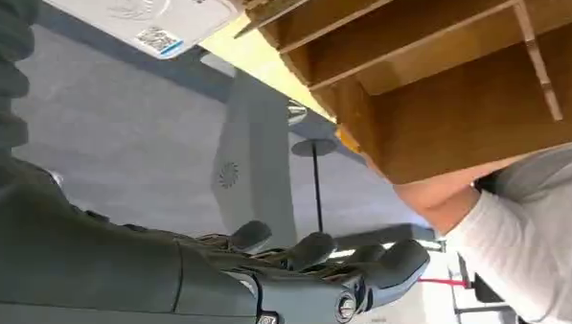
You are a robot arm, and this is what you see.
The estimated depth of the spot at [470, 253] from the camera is 67.8 cm.
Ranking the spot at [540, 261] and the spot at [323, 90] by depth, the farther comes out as the spot at [540, 261].
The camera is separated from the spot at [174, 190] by 330.5 cm.
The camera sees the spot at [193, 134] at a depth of 233.3 cm.
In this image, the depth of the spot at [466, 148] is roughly 22.1 cm.
